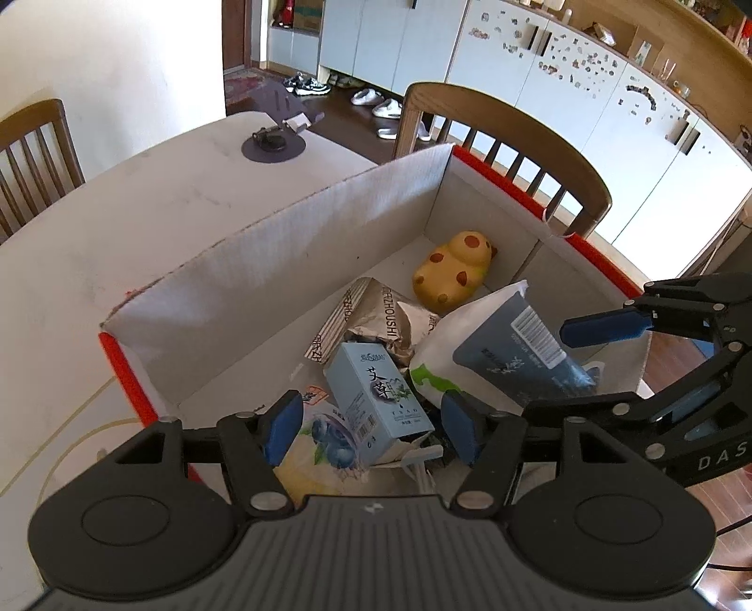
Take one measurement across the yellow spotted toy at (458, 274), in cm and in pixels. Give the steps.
Physical size ≈ 4.6 cm
Edges: (432, 251), (476, 290)
Size in the image = √((476 − 432)² + (290 − 251)²) = 59 px
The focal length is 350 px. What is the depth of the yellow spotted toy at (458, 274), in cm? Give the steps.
Depth = focal length × physical size / size in the image = 350 × 4.6 / 59 = 27.3 cm
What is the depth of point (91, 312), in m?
0.240
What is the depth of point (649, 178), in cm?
120.0
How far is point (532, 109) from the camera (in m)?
1.408
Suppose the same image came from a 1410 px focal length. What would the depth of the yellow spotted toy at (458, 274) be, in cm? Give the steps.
Depth = focal length × physical size / size in the image = 1410 × 4.6 / 59 = 109.9 cm
